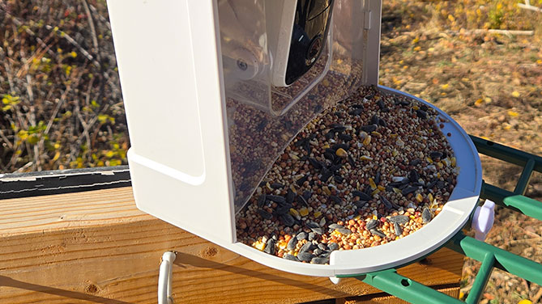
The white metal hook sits forty-seven centimetres from the camera.
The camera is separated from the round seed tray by forty-eight centimetres.
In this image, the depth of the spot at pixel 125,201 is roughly forty-nine centimetres.
